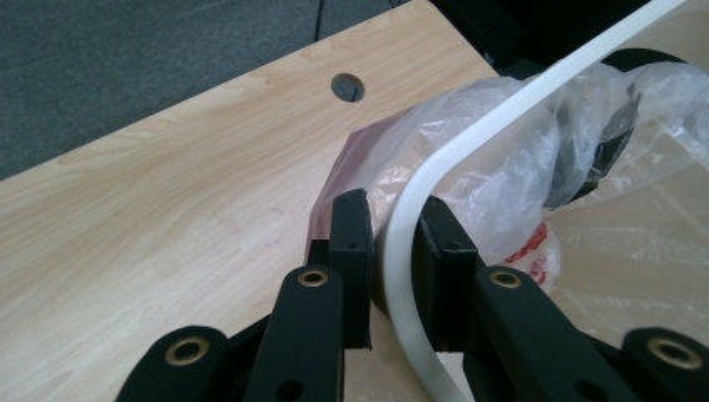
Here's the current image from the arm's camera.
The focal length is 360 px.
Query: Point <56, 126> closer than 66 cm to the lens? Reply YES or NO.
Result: NO
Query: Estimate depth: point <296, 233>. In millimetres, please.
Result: 413 mm or so.
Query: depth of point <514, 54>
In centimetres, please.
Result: It's 127.6 cm away.
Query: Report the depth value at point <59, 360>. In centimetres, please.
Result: Point <59, 360> sits about 31.5 cm away.
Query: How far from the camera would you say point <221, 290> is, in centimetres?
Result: It's about 37.0 cm away.
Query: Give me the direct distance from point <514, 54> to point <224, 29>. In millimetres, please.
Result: Straight line: 1006 mm.
